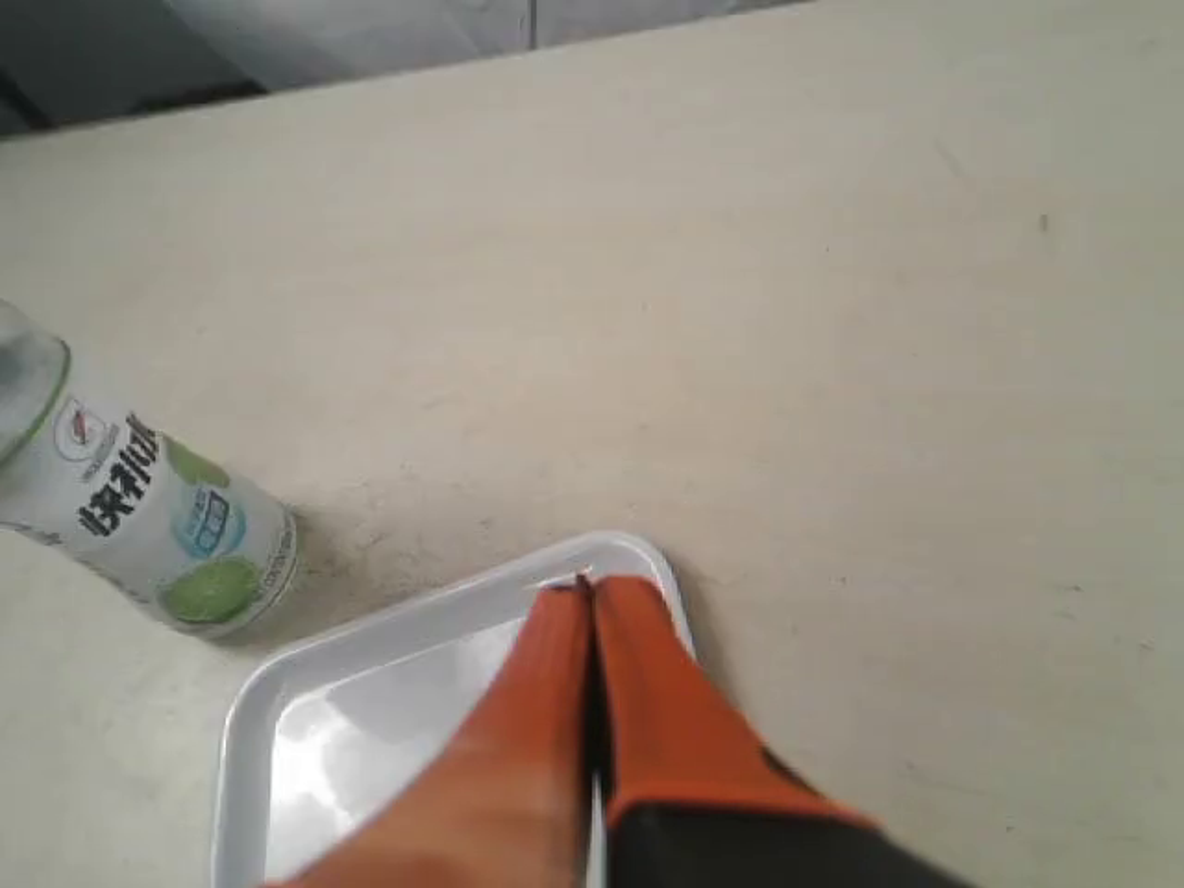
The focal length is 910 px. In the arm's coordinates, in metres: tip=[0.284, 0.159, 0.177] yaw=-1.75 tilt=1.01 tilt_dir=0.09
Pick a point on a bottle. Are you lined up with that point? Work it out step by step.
Bottle: pixel (147, 528)
Where the gripper would land if it went straight down: (838, 872)
Gap right in the picture ≈ -0.225 m
Gap up in the picture ≈ 0.115 m
Picture right, in the arm's axes = (cos(yaw), sin(yaw)) = (cos(-1.75), sin(-1.75)) = (-0.178, -0.984)
Picture up, in the arm's axes = (-sin(yaw), cos(yaw)) = (0.984, -0.178)
Move = gap right * picture right + gap up * picture up = -0.225 * (-0.178, -0.984) + 0.115 * (0.984, -0.178) = (0.153, 0.201) m
Goal = tip + move = (0.284, 0.159) + (0.153, 0.201) = (0.437, 0.360) m
Length of the move = sqrt(0.153^2 + 0.201^2) = 0.253 m
Lined up (within 0.02 m)? 0.253 >= 0.02, so no
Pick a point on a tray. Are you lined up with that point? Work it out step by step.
Tray: pixel (352, 713)
Where the gripper would land if it went straight down: (838, 872)
Gap right in the picture ≈ -0.179 m
Gap up in the picture ≈ 0.063 m
Picture right, in the arm's axes = (cos(yaw), sin(yaw)) = (cos(-1.75), sin(-1.75)) = (-0.178, -0.984)
Picture up, in the arm's axes = (-sin(yaw), cos(yaw)) = (0.984, -0.178)
Move = gap right * picture right + gap up * picture up = -0.179 * (-0.178, -0.984) + 0.063 * (0.984, -0.178) = (0.094, 0.165) m
Goal = tip + move = (0.284, 0.159) + (0.094, 0.165) = (0.378, 0.324) m
Length of the move = sqrt(0.094^2 + 0.165^2) = 0.190 m
Lined up (within 0.02 m)? 0.190 >= 0.02, so no
